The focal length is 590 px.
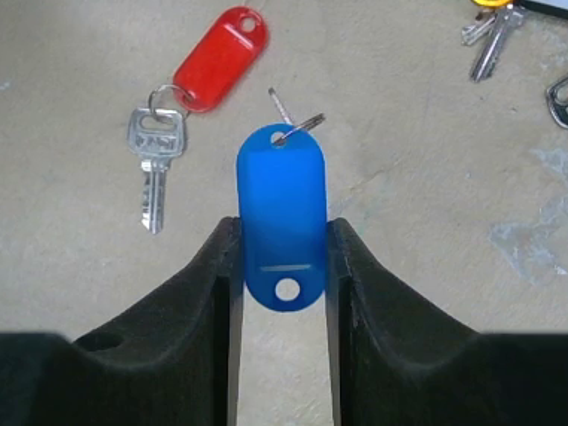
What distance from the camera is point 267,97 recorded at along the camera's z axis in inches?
9.47

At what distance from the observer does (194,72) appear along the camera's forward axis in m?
0.238

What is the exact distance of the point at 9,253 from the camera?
0.260m

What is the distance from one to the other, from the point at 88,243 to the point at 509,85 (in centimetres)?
19.1

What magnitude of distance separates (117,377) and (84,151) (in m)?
0.221

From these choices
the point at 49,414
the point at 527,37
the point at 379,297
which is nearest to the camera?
the point at 49,414

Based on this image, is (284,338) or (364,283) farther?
(284,338)

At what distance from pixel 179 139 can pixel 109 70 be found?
0.136ft

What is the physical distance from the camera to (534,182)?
24.3 cm

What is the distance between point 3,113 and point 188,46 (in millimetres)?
86

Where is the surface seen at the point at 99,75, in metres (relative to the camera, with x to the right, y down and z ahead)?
(-0.078, -0.058, 0.244)

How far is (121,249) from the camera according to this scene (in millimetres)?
258

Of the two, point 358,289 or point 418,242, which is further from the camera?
point 418,242

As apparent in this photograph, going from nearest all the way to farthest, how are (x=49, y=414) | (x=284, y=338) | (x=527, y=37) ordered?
(x=49, y=414) < (x=527, y=37) < (x=284, y=338)

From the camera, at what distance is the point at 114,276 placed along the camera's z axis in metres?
0.260

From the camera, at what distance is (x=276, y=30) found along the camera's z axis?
237 millimetres

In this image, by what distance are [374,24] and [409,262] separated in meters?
0.101

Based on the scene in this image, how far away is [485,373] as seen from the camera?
0.035m

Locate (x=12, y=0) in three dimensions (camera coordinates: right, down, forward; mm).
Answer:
(-114, -89, 240)

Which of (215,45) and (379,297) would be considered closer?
(379,297)

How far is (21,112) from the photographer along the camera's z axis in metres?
0.249

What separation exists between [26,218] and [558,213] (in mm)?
229

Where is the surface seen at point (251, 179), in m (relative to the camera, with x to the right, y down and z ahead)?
(-0.008, -0.008, 0.143)
